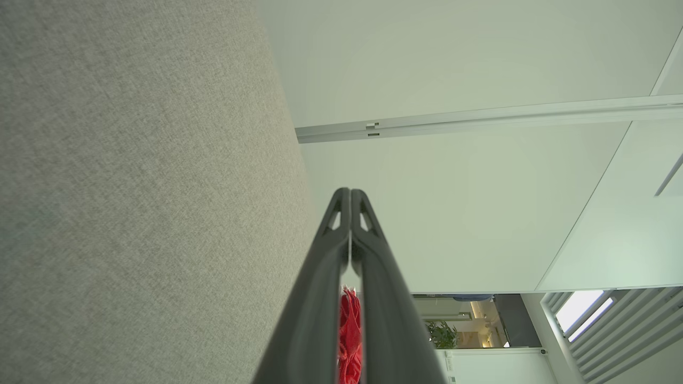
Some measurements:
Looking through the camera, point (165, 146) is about 146 mm away.
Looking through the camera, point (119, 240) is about 122 mm away.
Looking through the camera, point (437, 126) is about 722 mm away.
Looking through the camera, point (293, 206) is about 327 mm away.
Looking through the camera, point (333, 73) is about 656 mm away.
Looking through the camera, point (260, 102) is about 255 mm away.
